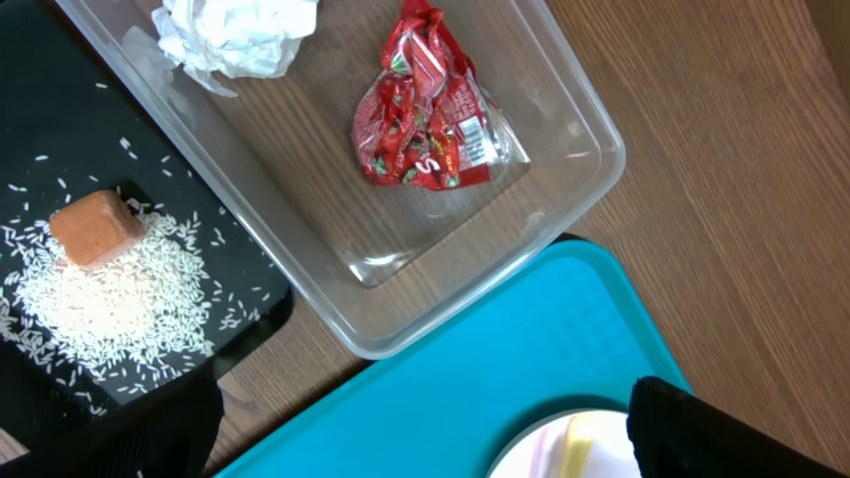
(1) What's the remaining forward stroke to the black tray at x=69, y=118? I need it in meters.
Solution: 0.207 meters
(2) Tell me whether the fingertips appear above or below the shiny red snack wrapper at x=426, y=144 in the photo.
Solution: below
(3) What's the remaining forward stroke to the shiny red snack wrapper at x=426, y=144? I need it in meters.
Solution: 0.216 meters
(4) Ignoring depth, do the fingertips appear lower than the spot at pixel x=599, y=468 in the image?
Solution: no
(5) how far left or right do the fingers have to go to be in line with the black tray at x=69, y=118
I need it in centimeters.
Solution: 22.7 centimeters left
